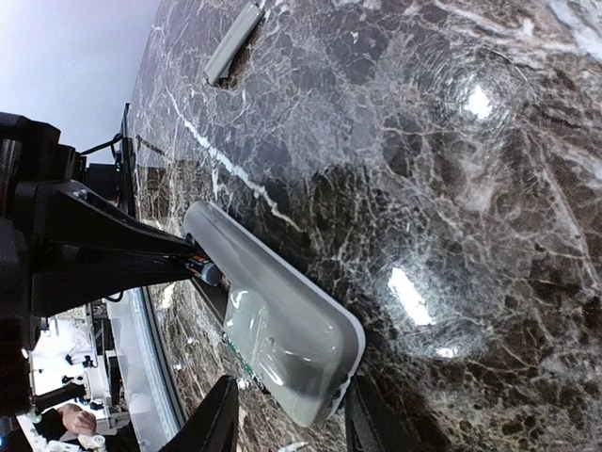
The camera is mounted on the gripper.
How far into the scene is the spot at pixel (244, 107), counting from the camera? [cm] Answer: 16.7 centimetres from the camera.
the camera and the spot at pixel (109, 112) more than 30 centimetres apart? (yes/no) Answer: yes
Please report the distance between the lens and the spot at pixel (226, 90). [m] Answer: About 0.186 metres.
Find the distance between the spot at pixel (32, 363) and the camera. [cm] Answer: About 225.5 centimetres.
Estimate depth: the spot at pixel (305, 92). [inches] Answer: Roughly 5.0 inches from the viewpoint.
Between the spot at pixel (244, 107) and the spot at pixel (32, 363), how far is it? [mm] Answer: Estimated: 3560 millimetres.
